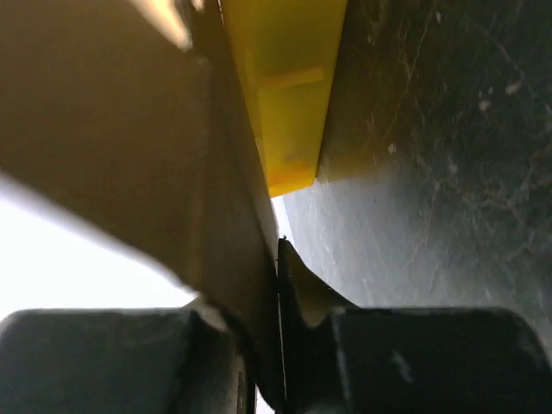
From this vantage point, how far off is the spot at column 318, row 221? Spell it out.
fifteen inches
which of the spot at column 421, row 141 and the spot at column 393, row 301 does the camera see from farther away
the spot at column 393, row 301
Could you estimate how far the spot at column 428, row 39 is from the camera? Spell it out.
four inches
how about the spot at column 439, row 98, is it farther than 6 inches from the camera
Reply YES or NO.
NO
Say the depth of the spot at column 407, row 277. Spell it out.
seven inches
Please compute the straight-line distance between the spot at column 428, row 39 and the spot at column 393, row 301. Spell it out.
six inches
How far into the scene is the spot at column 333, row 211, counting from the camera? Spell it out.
twelve inches
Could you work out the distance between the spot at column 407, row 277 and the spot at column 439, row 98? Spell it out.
four inches
